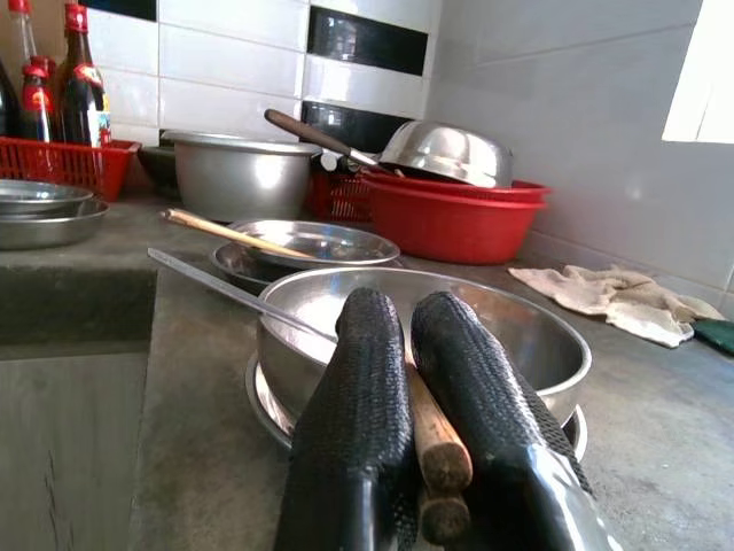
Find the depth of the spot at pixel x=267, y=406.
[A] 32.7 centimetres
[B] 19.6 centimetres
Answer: [B]
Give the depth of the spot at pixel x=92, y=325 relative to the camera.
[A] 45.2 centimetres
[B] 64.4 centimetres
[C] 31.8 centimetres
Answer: [A]
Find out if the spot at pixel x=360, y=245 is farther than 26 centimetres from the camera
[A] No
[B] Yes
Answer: [B]
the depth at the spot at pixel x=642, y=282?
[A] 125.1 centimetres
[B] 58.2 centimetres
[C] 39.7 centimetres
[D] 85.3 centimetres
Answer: [B]
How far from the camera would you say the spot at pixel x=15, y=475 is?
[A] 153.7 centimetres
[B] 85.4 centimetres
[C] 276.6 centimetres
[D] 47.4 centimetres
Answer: [D]
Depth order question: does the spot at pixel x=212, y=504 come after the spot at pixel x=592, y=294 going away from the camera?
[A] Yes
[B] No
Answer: [B]
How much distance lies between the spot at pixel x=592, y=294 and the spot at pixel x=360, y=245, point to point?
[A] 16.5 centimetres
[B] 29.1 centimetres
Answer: [B]
